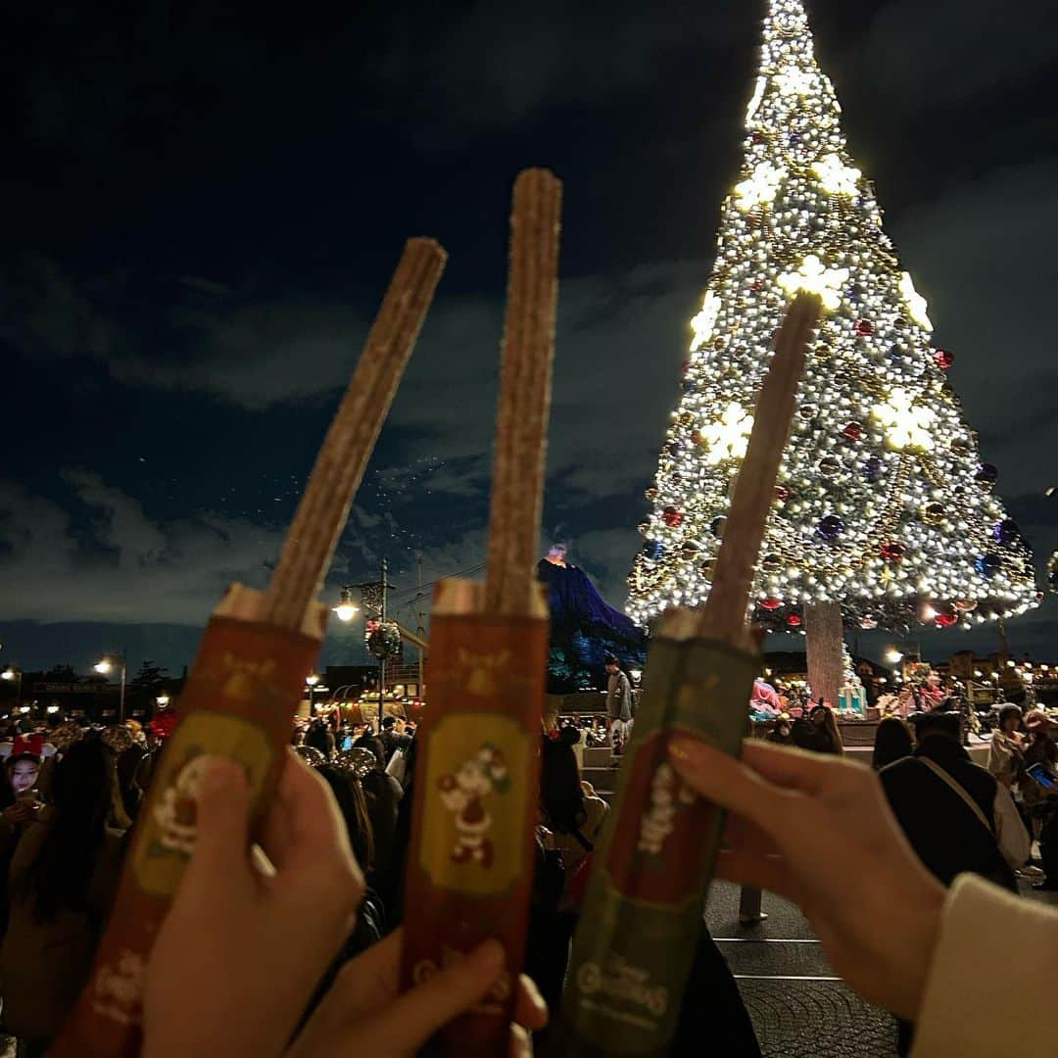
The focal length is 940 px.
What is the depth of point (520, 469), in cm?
193.8
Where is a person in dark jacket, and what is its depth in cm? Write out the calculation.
Position in the image: (948, 814)
Edge pixels: (910, 1048), (941, 715)
Size in pixels = √((941 − 910)² + (1048 − 715)²) = 334 px
Physical size ≈ 169.1 cm
Distance from the camera = focal length × physical size / size in pixels = 940 × 169.1 / 334 = 475.9 cm
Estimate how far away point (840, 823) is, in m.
1.976
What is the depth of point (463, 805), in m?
1.891
